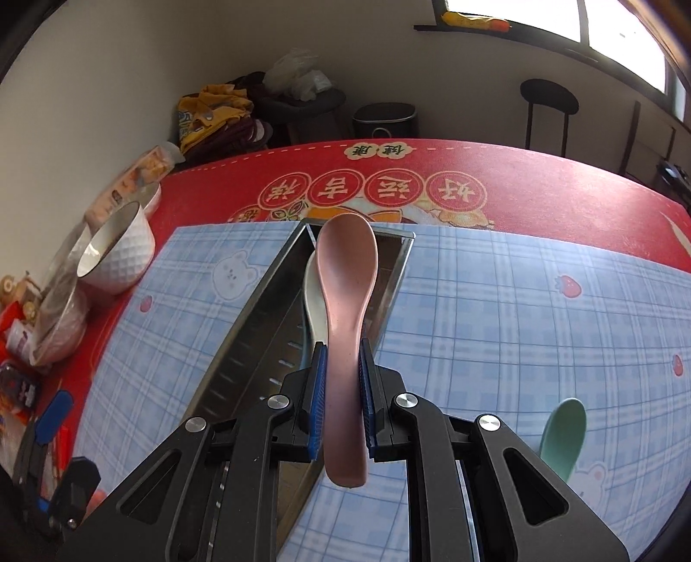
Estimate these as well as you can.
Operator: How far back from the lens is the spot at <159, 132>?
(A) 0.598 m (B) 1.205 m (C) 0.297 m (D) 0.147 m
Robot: (A)
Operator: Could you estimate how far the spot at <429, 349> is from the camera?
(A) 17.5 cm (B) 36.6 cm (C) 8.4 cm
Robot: (A)
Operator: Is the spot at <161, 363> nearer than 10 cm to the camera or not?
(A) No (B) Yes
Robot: (A)
